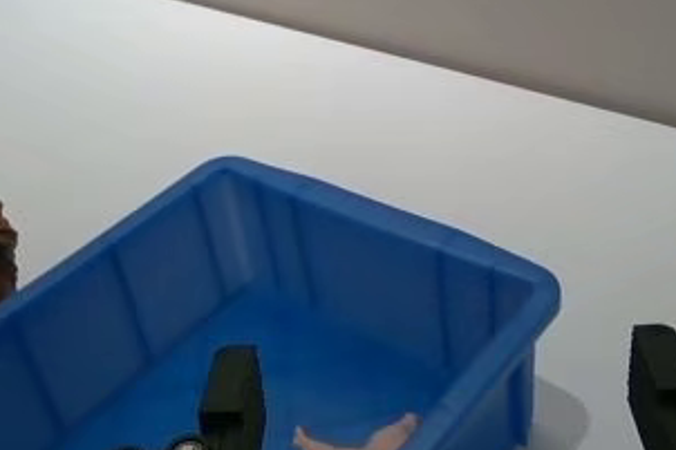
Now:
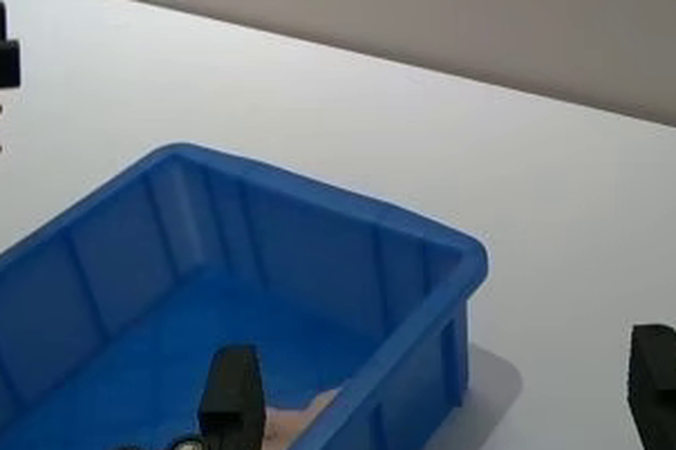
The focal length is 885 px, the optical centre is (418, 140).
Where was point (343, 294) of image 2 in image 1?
[400, 320]
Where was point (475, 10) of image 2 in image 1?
[532, 17]
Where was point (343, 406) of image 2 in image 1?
out of view
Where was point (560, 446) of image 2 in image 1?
out of view
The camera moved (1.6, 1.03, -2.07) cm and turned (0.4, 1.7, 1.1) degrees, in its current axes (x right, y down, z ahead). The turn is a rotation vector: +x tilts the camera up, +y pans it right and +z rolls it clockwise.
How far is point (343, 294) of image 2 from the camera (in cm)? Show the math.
In image 1: (400, 320)
Lens distortion: small
Without the rotation = (400, 320) rotated by (-0.4, -1.7, -1.1) degrees = (377, 327)
Disparity in x = 377 - 343 = 34 px
Pixels from centre = 377 - 418 = -41 px
Depth = (focal length * move right - pixels from centre * move ahead) / disparity = (885 * 1.6 - (-41) * (-2.07)) / 34 = (1416 - 84.87) / 34 = 1331.13 / 34 = 39.2 cm
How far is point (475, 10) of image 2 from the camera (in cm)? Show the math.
In image 1: (532, 17)
Lens distortion: small
Without the rotation = (532, 17) rotated by (-0.4, -1.7, -1.1) degrees = (503, 22)
Disparity in x = 503 - 475 = 28 px
Pixels from centre = 503 - 418 = 85 px
Depth = (focal length * move right - pixels from centre * move ahead) / disparity = (885 * 1.6 - 85 * (-2.07)) / 28 = (1416 - (-175.95)) / 28 = 1591.95 / 28 = 56.9 cm
